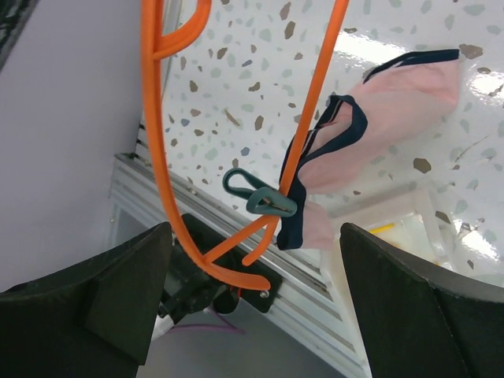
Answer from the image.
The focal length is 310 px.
### How far ahead of your fingertips is the teal clip near (260, 197), counting only the way the gripper faces? Use millimetres.
34 millimeters

